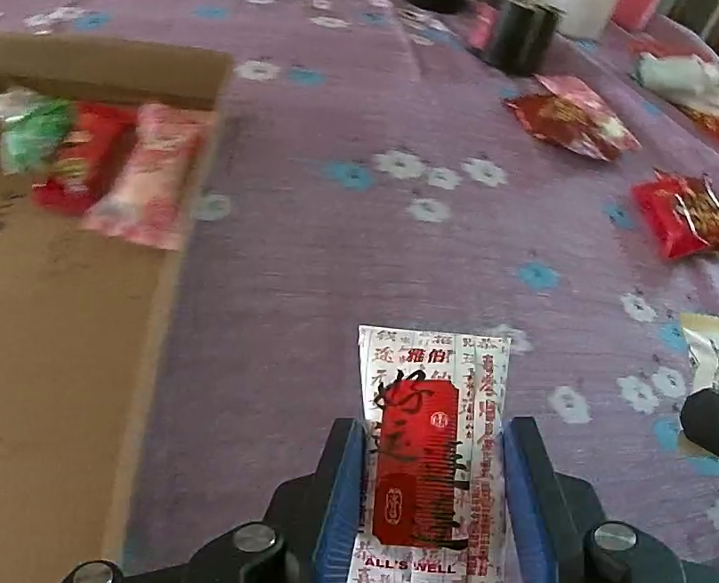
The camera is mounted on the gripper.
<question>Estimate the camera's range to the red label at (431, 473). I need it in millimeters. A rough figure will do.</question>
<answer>112 mm.</answer>
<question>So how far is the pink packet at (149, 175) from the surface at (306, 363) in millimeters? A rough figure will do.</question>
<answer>103 mm.</answer>
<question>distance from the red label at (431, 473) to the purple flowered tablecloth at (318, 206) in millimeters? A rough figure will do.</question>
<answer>162 mm.</answer>
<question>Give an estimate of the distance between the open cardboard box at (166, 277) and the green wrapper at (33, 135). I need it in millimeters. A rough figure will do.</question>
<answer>119 mm.</answer>
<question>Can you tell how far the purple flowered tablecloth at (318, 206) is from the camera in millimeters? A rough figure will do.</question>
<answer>251 mm.</answer>
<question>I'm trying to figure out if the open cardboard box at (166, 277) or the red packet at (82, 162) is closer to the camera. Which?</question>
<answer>The open cardboard box.</answer>
